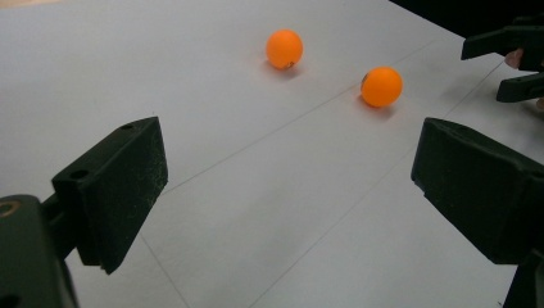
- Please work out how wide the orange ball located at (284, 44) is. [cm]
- 3.8 cm
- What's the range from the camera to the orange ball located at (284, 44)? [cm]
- 28.4 cm
